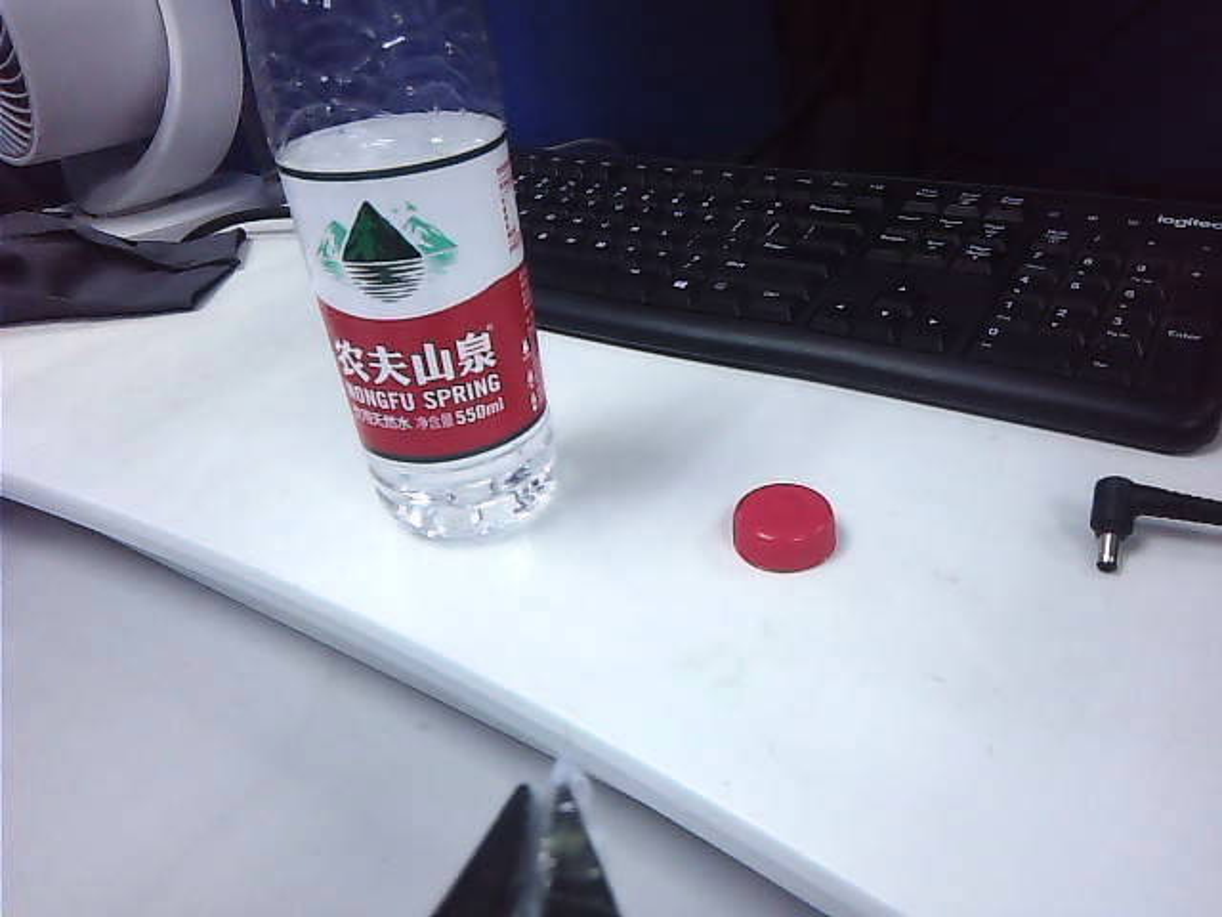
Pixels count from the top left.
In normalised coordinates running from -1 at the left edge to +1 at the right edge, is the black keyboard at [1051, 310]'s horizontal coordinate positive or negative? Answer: positive
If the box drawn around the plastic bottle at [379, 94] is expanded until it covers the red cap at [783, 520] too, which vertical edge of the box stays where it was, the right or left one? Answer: left
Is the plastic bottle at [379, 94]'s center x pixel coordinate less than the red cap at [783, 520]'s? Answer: yes
